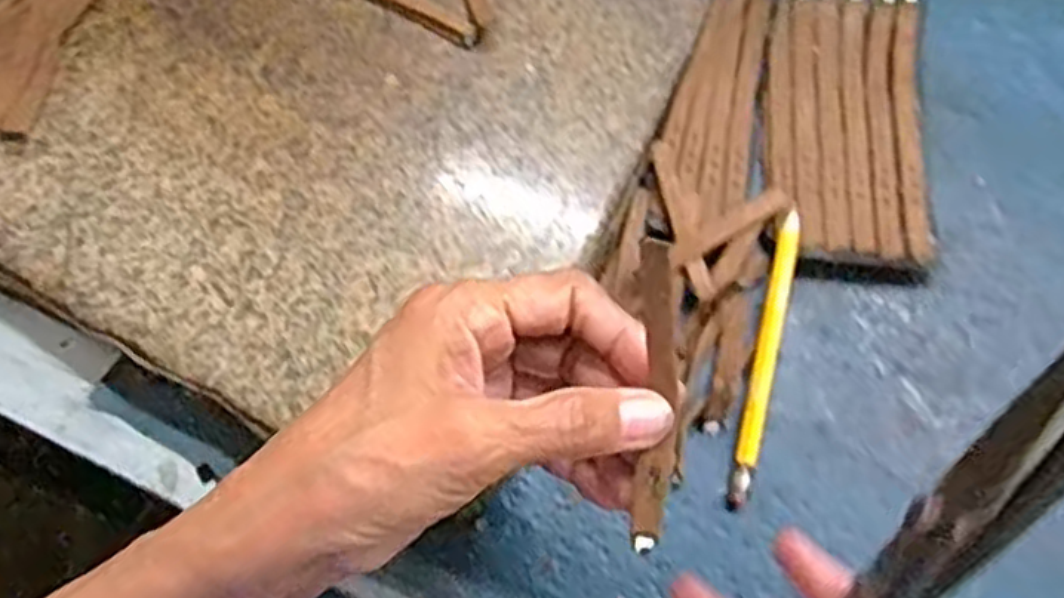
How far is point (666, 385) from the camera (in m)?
0.263
